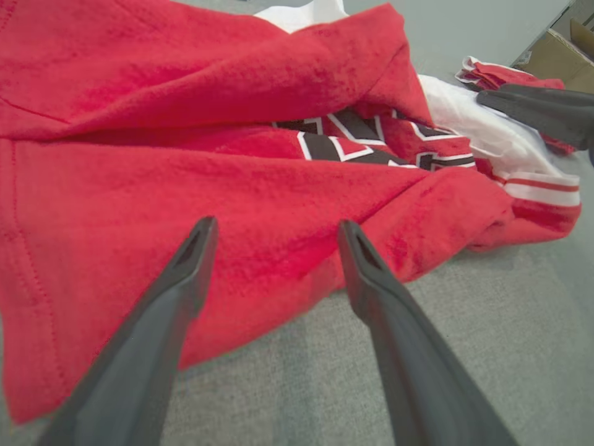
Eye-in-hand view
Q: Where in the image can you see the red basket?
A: can't see any red basket
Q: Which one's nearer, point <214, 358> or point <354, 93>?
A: point <214, 358>
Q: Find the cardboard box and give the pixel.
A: <577, 56>
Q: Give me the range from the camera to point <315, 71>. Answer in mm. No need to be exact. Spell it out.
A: one hundred thirty millimetres
